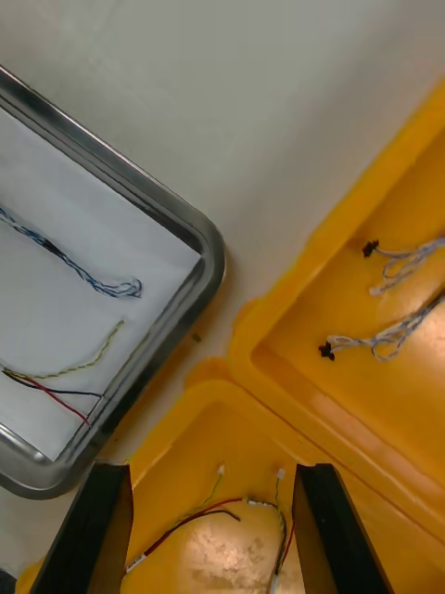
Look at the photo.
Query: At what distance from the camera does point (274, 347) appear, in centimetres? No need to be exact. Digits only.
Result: 29
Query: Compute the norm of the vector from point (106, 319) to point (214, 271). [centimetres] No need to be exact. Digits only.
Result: 10
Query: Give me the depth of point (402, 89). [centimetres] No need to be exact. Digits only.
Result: 26
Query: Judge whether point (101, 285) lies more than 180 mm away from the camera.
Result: yep
